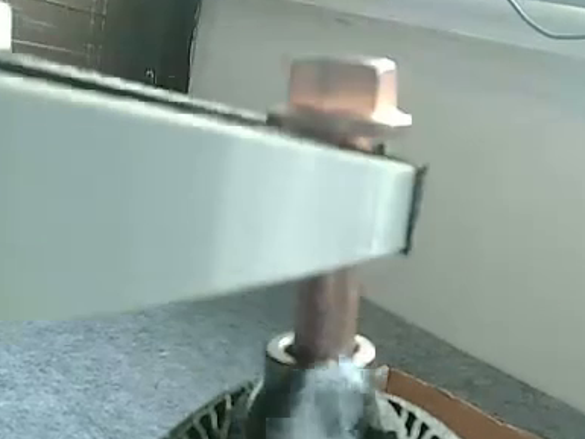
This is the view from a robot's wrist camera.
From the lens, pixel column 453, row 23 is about fifty centimetres away.
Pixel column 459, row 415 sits thirty-seven centimetres from the camera.
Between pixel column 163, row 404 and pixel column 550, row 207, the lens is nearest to pixel column 163, row 404.
